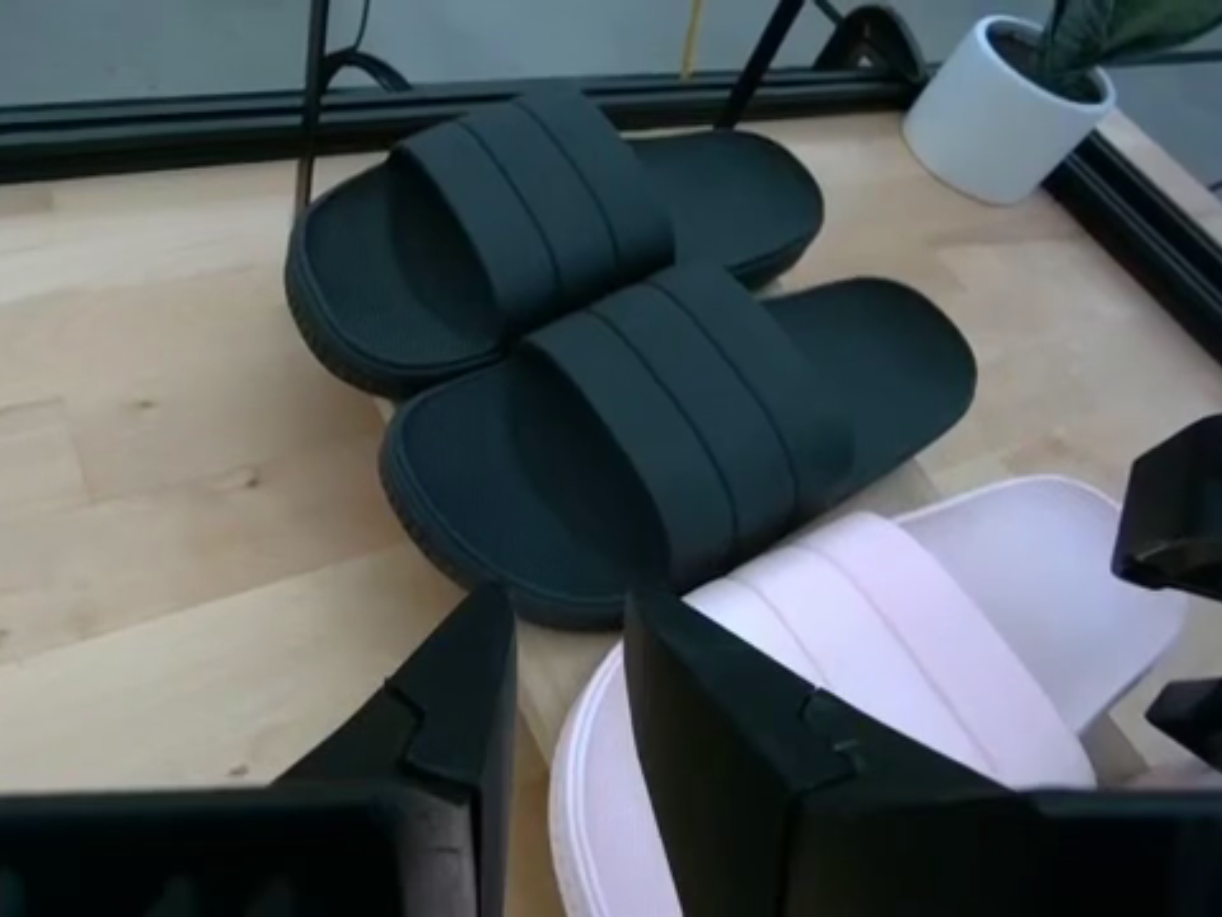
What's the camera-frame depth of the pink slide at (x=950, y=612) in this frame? 8.4 inches
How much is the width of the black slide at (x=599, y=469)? 3.5 inches
